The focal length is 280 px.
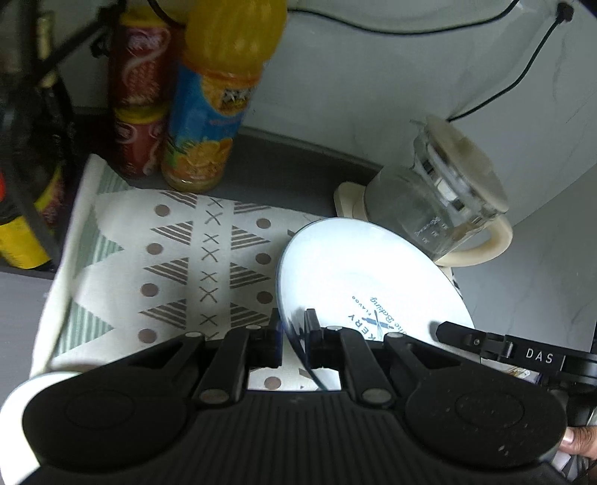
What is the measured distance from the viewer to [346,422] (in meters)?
0.05

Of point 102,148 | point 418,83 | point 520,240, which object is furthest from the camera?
point 520,240

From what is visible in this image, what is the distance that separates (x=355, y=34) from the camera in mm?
243

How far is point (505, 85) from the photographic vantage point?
290 millimetres

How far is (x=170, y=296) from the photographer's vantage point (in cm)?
25.8

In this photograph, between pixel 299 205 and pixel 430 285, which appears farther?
pixel 299 205

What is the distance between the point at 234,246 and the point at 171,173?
11.5cm

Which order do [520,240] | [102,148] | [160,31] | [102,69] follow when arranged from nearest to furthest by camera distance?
[160,31] < [102,69] < [102,148] < [520,240]

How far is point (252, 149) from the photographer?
0.36 metres

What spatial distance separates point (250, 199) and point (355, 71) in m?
0.22

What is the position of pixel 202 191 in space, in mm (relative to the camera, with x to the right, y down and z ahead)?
(-114, -71, 322)

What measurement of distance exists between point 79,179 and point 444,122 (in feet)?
1.37

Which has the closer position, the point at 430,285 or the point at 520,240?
the point at 430,285

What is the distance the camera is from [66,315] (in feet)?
0.64

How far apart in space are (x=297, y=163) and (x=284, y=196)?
0.06m

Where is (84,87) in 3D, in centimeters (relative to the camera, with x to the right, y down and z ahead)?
(-23.4, -18.0, 20.1)

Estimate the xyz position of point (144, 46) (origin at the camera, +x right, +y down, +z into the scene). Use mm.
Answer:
(-135, -180, 170)

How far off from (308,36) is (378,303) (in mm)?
288

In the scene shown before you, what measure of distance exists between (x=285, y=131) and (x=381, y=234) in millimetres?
231

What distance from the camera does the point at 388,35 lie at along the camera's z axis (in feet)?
0.79

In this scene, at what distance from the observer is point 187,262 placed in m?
0.28

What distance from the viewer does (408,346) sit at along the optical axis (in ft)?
0.29

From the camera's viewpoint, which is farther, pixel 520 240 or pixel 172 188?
pixel 520 240
